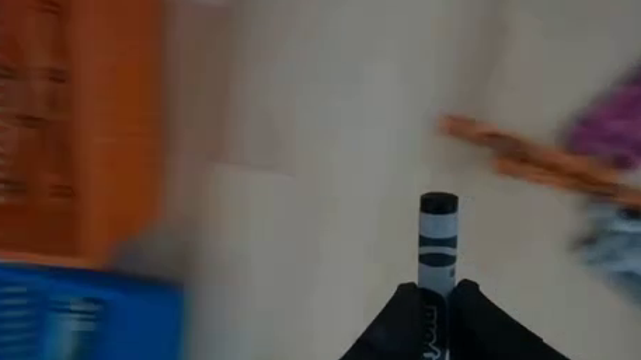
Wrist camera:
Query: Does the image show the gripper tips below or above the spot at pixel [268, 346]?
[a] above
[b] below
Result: [a]
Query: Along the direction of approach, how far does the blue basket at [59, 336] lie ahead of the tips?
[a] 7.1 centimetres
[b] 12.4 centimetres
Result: [b]
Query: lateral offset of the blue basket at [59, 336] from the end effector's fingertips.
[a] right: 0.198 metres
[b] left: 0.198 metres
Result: [b]
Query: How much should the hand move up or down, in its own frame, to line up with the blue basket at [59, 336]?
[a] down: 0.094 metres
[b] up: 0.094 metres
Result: [a]
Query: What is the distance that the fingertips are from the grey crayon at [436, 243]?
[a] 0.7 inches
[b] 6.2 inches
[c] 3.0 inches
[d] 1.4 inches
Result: [a]
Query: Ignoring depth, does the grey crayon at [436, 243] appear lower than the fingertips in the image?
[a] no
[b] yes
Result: [a]
